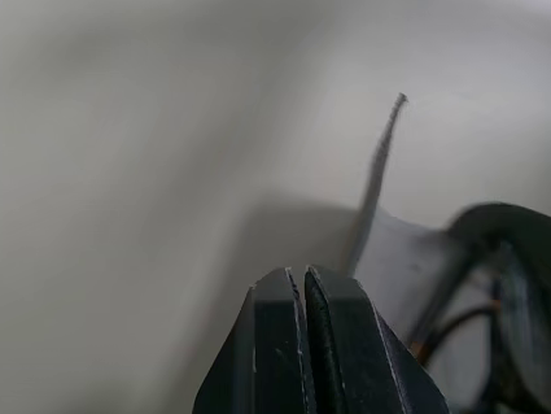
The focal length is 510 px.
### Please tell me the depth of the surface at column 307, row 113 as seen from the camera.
21.3 centimetres

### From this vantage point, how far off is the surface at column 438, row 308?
15.5 centimetres

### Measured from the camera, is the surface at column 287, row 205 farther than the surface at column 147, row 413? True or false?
true

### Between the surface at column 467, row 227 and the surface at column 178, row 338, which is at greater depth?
the surface at column 467, row 227

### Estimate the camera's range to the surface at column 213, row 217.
16.7 centimetres

